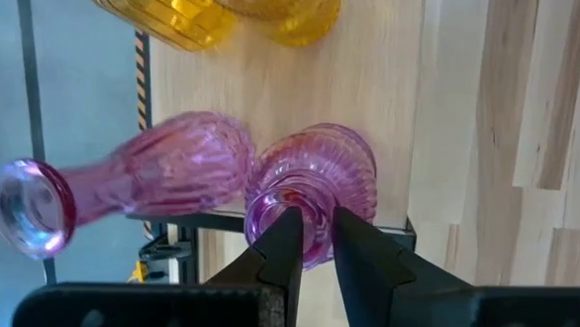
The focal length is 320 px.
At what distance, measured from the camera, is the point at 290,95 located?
0.745 ft

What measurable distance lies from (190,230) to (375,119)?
29.6cm

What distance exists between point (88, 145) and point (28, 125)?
1.197 ft

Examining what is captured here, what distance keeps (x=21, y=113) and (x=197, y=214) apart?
6.120 feet

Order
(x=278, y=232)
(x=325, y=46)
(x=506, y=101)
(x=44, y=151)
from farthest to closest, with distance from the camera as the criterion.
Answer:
(x=44, y=151) > (x=506, y=101) > (x=325, y=46) > (x=278, y=232)

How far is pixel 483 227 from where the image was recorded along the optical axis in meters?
0.345

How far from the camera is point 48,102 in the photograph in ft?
4.981

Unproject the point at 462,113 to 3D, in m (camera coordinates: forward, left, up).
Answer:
(0.334, -0.181, 0.052)

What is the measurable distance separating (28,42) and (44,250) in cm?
189.5

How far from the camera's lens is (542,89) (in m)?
0.314

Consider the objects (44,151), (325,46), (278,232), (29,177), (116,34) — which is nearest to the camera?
(278,232)

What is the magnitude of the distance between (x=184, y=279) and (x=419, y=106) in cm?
36.6

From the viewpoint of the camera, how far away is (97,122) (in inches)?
57.70

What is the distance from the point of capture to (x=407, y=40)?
8.06 inches

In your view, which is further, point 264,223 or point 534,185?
point 534,185

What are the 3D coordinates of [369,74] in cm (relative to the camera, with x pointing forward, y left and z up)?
(21.3, -5.3, 5.9)

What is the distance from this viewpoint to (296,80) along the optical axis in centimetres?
22.5

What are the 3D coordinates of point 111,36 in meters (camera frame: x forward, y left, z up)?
(1.385, 0.774, 0.551)

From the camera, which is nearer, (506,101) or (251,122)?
(251,122)

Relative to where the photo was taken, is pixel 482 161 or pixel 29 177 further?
pixel 482 161

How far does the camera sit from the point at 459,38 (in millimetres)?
325

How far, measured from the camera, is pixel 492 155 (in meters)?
0.333

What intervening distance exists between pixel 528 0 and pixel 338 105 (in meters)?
0.246
